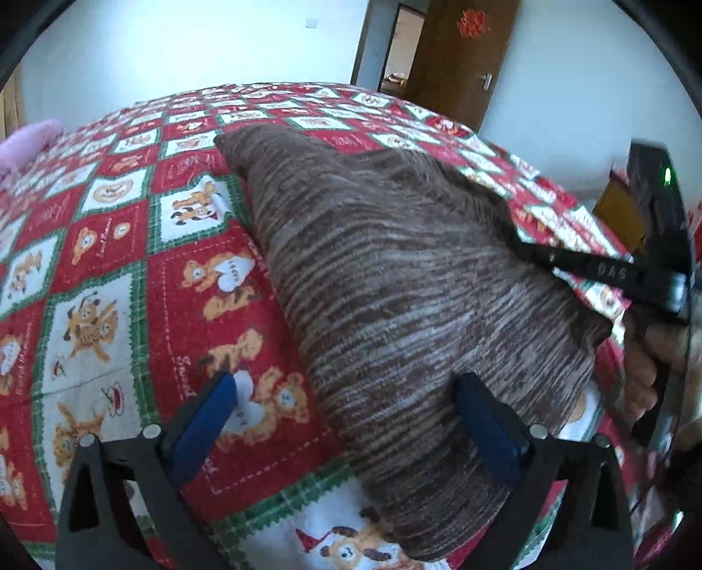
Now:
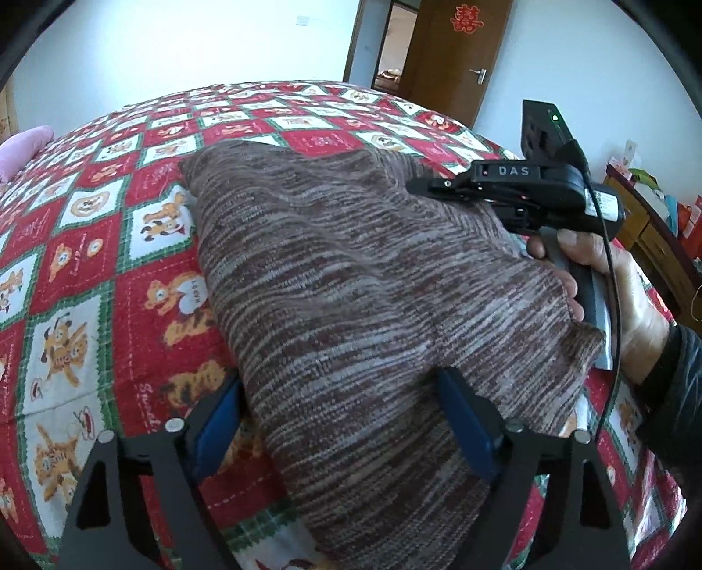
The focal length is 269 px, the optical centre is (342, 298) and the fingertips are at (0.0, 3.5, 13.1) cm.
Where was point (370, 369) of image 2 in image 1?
[428, 338]
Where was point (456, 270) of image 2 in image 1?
[486, 260]
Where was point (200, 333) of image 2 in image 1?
[241, 307]
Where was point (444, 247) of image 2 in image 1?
[476, 240]
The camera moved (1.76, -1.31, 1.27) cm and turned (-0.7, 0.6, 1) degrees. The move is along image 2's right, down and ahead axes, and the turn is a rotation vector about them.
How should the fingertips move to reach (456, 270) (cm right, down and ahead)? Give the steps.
In image 1: (486, 260)
Lens distortion: too large to triangulate
Depth ~ 13.4 cm
Right of the camera ~ 6.1 cm
Down from the camera ~ -1.5 cm
Offset = (right, down, depth) - fingertips = (6.1, -1.5, 13.4) - (0.0, 3.5, 13.1) = (6.1, -5.0, 0.3) cm
Between the fingers? no
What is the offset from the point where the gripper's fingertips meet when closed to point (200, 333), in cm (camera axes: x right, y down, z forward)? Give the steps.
In image 1: (241, 307)
Lens distortion: too large to triangulate
Depth ~ 12.4 cm
Right of the camera ~ -7.4 cm
Down from the camera ~ 1.8 cm
Offset = (right, down, depth) - fingertips = (-7.4, 1.8, 12.4) - (0.0, 3.5, 13.1) = (-7.4, -1.7, -0.7) cm
Between the fingers? no
